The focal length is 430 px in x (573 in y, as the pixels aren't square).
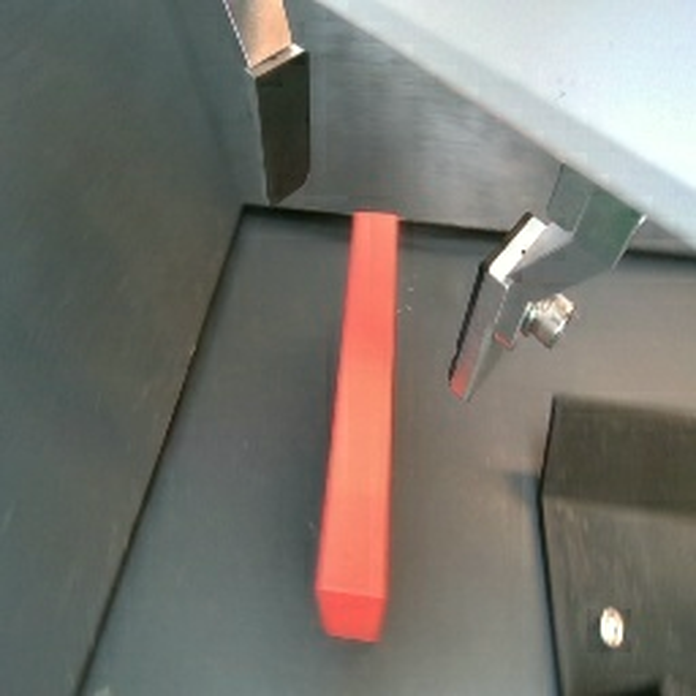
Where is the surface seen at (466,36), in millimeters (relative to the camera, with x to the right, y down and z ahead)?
(21, -39, 71)

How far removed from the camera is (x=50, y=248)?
21.3 centimetres

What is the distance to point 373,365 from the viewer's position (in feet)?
0.622

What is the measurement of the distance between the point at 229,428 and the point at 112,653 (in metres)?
0.098

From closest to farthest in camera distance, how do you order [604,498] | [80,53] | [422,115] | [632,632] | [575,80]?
[575,80], [632,632], [604,498], [80,53], [422,115]

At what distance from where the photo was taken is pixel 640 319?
0.280 m

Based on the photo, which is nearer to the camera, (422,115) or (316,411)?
(316,411)

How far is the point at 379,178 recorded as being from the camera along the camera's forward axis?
1.020ft

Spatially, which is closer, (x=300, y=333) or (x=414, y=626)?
(x=414, y=626)

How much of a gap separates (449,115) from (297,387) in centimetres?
18.0

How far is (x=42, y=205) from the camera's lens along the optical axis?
21.5 cm

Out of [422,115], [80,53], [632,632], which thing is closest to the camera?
[632,632]

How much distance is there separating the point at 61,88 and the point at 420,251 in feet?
0.769

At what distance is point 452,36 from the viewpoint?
72 millimetres

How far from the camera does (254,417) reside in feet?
0.827

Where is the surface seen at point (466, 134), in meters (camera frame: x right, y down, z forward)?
(0.090, -0.115, 0.301)

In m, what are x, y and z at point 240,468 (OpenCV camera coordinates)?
(-0.055, 0.049, 0.237)

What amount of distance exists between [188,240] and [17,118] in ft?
0.321

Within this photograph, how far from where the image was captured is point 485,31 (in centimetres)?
6.9

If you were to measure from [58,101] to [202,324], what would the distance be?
0.394 ft

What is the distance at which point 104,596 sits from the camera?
0.651 ft

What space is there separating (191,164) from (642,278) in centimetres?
32.1

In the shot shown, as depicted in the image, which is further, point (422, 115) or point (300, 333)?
point (422, 115)
